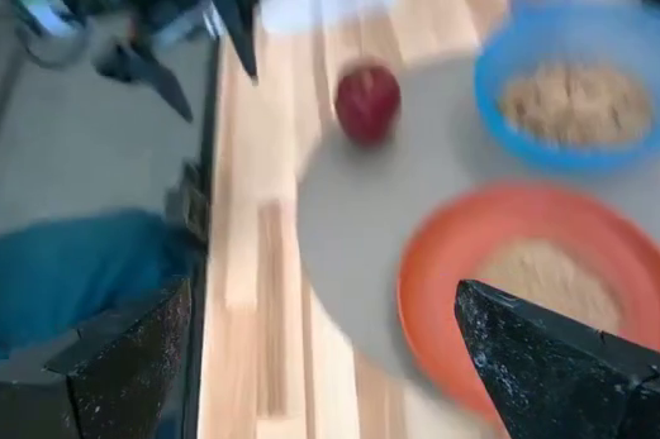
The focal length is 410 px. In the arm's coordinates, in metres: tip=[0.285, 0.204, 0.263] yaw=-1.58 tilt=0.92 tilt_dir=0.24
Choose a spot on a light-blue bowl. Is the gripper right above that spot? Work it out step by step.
Light-blue bowl: at (630, 34)
Spot straight below the gripper: (402, 407)
Offset right in the picture ~ 0.245 m
Offset up in the picture ~ 0.301 m
Picture right, in the arm's axes = (cos(yaw), sin(yaw)) = (cos(-1.58), sin(-1.58)) = (-0.009, -1.000)
Picture up, in the arm's axes = (-sin(yaw), cos(yaw)) = (1.000, -0.009)
Move = offset right * picture right + offset up * picture up = 0.245 * (-0.009, -1.000) + 0.301 * (1.000, -0.009) = (0.299, -0.248) m
New position = tip + move = (0.285, 0.204) + (0.299, -0.248) = (0.584, -0.044) m
Length of the move = sqrt(0.299**2 + (-0.248)**2) = 0.388 m
Lined up (within 0.02 m)? 0.388 >= 0.02, so no
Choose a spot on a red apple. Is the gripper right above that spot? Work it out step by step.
Red apple: at (368, 91)
Spot straight below the gripper: (402, 407)
Offset right in the picture ~ 0.008 m (measured parallel to the ground, though from here the point appears left of the landing spot)
Offset up in the picture ~ 0.269 m
Picture right, in the arm's axes = (cos(yaw), sin(yaw)) = (cos(-1.58), sin(-1.58)) = (-0.009, -1.000)
Picture up, in the arm's axes = (-sin(yaw), cos(yaw)) = (1.000, -0.009)
Move = offset right * picture right + offset up * picture up = 0.008 * (-0.009, -1.000) + 0.269 * (1.000, -0.009) = (0.269, -0.010) m
New position = tip + move = (0.285, 0.204) + (0.269, -0.010) = (0.554, 0.194) m
Length of the move = sqrt(0.269**2 + (-0.010)**2) = 0.269 m
Lined up (within 0.02 m)? 0.269 >= 0.02, so no
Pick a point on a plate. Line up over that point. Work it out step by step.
Plate: at (514, 210)
Spot straight below the gripper: (402, 407)
Offset right in the picture ~ 0.117 m
Offset up in the picture ~ 0.153 m
Picture right, in the arm's axes = (cos(yaw), sin(yaw)) = (cos(-1.58), sin(-1.58)) = (-0.009, -1.000)
Picture up, in the arm's axes = (-sin(yaw), cos(yaw)) = (1.000, -0.009)
Move = offset right * picture right + offset up * picture up = 0.117 * (-0.009, -1.000) + 0.153 * (1.000, -0.009) = (0.152, -0.118) m
New position = tip + move = (0.285, 0.204) + (0.152, -0.118) = (0.437, 0.086) m
Length of the move = sqrt(0.152**2 + (-0.118)**2) = 0.192 m
Lined up before moving (within 0.02 m)? 0.192 >= 0.02, so no
